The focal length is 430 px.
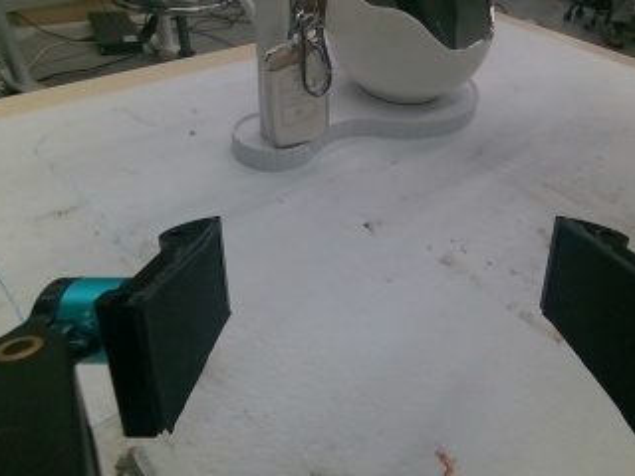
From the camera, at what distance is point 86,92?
0.36 metres

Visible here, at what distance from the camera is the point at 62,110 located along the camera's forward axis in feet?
1.11

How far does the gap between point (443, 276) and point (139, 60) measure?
1950 millimetres

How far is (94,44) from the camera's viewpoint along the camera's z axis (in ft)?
6.37

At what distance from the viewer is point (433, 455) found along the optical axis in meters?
0.17

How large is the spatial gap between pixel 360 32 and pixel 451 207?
0.14 meters

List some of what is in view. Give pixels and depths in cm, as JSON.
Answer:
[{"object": "key fob", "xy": [294, 94], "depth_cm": 28.5}]

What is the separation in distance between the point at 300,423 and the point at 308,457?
0.044 feet

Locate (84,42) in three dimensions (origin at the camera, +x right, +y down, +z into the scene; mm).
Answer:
(-1017, -857, 1950)

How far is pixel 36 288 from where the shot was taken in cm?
21.6

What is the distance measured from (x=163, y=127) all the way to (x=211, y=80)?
0.09 metres

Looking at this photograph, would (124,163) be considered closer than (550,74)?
Yes

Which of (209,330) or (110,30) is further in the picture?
(110,30)

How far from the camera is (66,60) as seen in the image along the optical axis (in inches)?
71.21

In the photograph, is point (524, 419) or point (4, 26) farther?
point (4, 26)

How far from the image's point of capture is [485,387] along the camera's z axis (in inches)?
7.37

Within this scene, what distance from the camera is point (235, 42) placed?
2.07 meters

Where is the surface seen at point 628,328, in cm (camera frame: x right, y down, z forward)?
(5.7, 1.7, 7.5)
